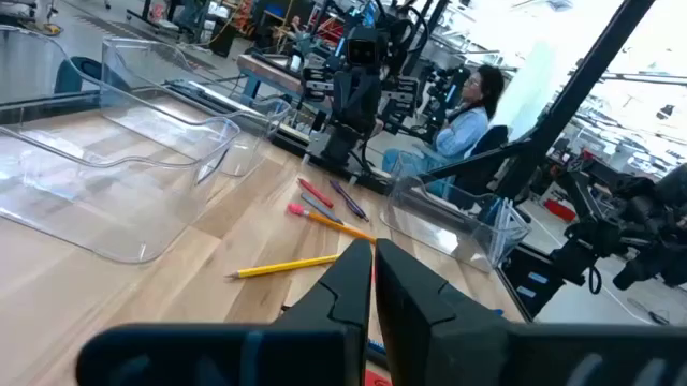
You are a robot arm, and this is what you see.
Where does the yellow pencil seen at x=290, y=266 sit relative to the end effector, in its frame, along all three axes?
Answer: left by 3 inches / down by 6 inches / forward by 9 inches
